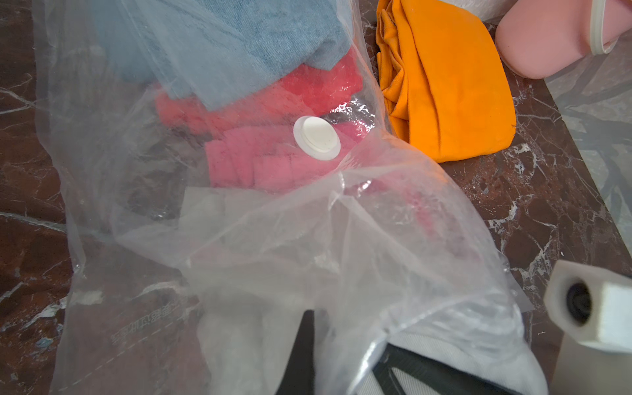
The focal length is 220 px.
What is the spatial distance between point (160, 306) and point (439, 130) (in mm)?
419

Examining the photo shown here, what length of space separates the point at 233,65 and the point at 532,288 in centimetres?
52.2

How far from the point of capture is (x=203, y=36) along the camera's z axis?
0.728 feet

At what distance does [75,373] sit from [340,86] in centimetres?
38.3

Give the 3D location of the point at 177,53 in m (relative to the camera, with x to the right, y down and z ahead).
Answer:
(-0.136, -0.132, 0.219)

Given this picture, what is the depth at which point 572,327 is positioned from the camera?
0.112 metres

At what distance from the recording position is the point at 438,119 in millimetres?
348

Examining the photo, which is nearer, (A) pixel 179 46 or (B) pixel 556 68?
(A) pixel 179 46

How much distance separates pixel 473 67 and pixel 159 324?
0.572 meters

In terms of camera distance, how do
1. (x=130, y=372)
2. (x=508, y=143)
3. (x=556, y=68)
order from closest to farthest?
(x=130, y=372) < (x=508, y=143) < (x=556, y=68)

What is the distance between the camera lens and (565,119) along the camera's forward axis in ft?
1.770

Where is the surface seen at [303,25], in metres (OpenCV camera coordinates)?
(-0.012, -0.171, 0.236)

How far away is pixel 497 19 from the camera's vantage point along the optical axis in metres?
0.567

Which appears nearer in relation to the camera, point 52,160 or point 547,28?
point 52,160

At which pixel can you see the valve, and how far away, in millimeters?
(316, 137), 229 millimeters

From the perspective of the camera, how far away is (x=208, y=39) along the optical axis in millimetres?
223

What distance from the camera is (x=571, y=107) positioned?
545 mm

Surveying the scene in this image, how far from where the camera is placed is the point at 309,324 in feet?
0.258
